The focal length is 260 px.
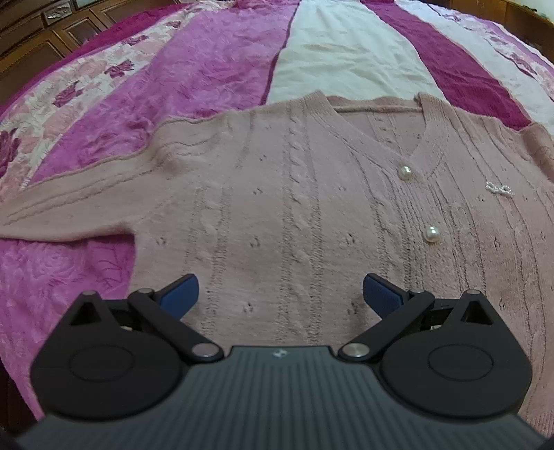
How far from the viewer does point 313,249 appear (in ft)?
0.59

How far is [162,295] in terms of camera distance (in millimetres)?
96

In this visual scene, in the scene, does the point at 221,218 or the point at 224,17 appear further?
the point at 224,17

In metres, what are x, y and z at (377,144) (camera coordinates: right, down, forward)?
(0.103, -0.073, 0.253)

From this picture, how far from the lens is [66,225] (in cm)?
22.5

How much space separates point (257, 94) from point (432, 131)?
25.7 cm

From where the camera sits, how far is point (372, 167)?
0.760ft

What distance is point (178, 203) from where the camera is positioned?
218 mm

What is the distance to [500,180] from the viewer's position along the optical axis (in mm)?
204

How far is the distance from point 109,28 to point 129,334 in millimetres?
1246

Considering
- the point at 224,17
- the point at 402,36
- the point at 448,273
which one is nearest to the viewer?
the point at 448,273

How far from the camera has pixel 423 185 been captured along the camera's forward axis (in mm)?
211

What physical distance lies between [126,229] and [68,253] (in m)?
0.10

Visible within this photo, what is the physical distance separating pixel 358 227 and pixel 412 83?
0.32 m

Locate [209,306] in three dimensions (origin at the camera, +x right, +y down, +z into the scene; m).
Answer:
(-0.049, 0.064, 0.164)

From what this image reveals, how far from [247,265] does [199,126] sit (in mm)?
209

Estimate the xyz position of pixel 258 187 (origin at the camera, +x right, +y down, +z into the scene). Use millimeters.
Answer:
(-19, -23, 224)

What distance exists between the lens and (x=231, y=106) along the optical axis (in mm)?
348

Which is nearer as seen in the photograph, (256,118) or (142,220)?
(142,220)

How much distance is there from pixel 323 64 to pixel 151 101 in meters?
0.30

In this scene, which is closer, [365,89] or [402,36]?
[365,89]

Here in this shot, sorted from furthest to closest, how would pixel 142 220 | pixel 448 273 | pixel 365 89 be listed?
pixel 365 89
pixel 142 220
pixel 448 273

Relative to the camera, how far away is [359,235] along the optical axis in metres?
0.18
